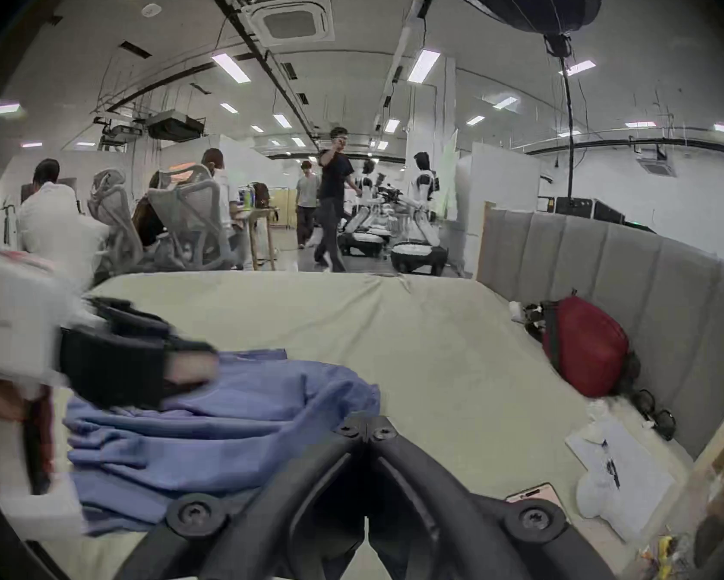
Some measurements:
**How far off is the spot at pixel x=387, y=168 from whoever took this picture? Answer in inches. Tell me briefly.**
Seen from the camera, the spot at pixel x=387, y=168 lies at a depth of 270.4in.

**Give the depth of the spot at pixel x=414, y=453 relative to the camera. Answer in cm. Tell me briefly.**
The depth of the spot at pixel x=414, y=453 is 6.9cm.

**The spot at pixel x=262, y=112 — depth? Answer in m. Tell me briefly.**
The distance from the camera to the spot at pixel x=262, y=112 is 5.672m.

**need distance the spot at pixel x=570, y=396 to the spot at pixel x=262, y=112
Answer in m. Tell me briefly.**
The estimated distance from the spot at pixel x=262, y=112 to the spot at pixel x=570, y=396 is 8.321m.

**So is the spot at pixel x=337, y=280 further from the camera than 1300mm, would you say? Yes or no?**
no

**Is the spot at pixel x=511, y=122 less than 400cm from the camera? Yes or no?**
no

